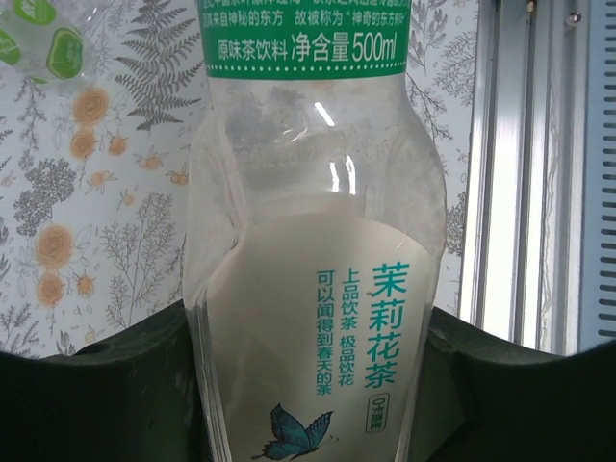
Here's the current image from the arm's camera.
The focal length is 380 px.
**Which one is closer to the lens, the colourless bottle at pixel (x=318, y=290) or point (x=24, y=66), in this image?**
colourless bottle at pixel (x=318, y=290)

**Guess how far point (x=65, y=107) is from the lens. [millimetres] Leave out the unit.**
389

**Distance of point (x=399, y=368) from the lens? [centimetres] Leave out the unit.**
7.8

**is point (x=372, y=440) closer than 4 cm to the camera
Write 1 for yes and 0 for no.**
0

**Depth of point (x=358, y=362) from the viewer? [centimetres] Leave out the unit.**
7.4

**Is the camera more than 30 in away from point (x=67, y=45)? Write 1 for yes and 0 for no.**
0

